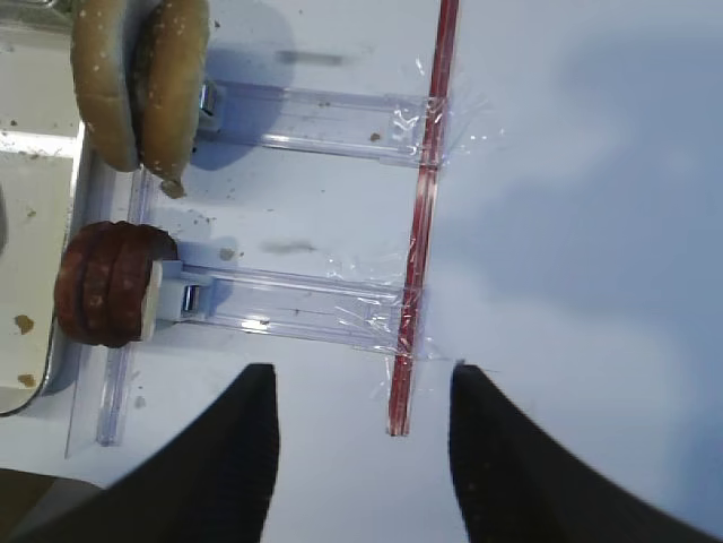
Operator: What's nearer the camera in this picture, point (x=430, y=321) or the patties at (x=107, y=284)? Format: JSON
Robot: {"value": "patties at (x=107, y=284)"}
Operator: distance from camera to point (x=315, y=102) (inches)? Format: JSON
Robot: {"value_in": 12.7}
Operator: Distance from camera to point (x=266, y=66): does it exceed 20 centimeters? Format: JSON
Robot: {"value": true}
